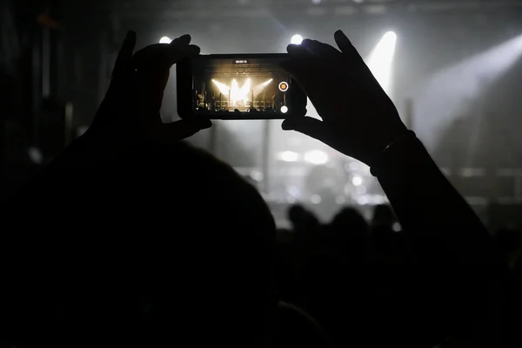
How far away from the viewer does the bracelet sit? The camera is 84.2 centimetres from the bracelet.
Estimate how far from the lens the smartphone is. 112.7 centimetres from the camera.
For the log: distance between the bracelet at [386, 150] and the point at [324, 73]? That's roughly 12.2 centimetres.
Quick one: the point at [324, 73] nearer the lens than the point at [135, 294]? no
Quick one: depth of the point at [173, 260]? About 70.2 centimetres.
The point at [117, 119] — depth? That's 97.6 centimetres.
